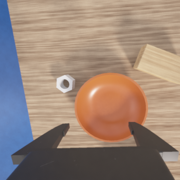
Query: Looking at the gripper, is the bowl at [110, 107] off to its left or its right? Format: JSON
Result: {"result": "right"}
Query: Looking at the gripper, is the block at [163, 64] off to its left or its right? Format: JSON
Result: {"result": "right"}
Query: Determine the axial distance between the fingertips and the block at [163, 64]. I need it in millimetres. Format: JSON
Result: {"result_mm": 42}
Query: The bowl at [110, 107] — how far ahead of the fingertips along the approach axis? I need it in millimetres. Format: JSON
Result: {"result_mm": 70}
